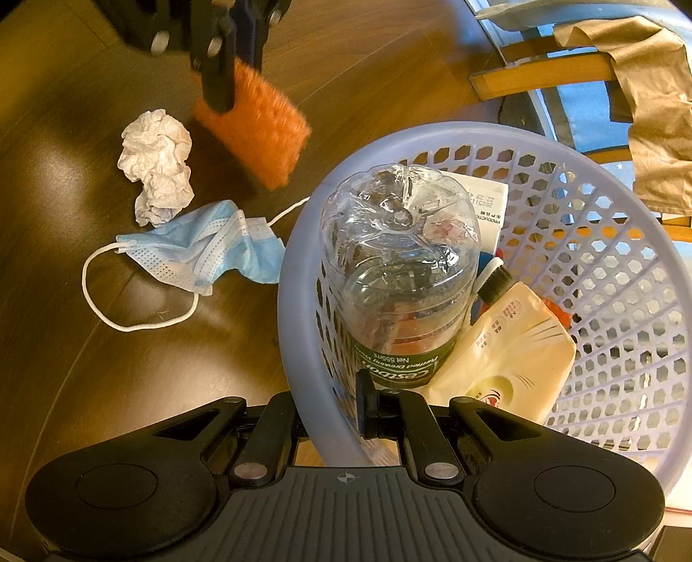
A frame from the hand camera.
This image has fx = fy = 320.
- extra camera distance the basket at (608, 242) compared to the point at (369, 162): 21mm
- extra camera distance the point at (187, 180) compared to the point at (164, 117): 26mm
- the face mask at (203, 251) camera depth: 186mm
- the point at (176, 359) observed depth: 184mm
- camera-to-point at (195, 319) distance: 194mm
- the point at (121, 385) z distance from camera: 158mm
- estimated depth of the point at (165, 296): 182mm
